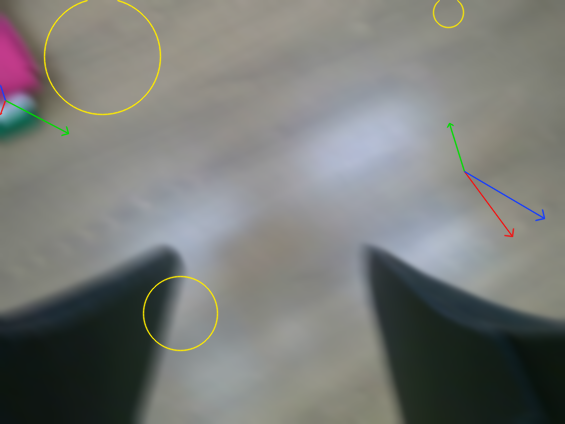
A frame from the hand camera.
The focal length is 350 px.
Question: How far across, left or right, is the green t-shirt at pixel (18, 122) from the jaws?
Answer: 0.241m to the left.

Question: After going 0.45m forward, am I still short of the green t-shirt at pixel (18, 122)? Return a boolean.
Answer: False

